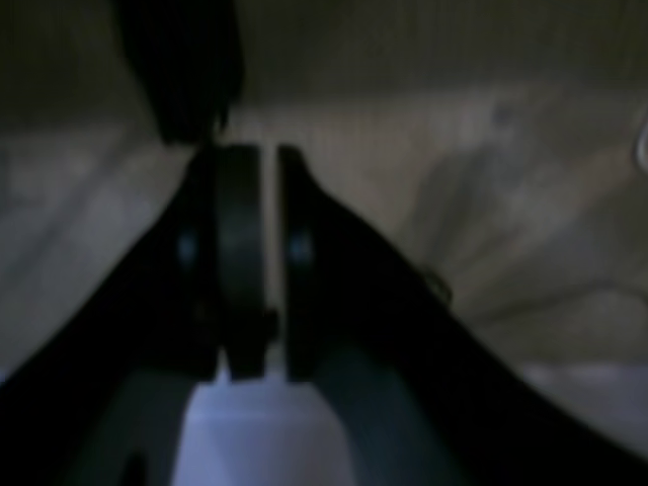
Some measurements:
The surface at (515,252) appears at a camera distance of 0.901 meters.
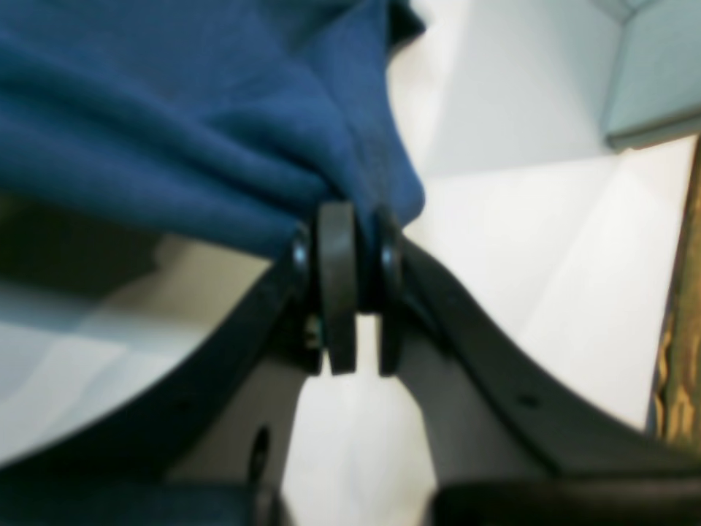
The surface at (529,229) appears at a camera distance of 0.252 meters.
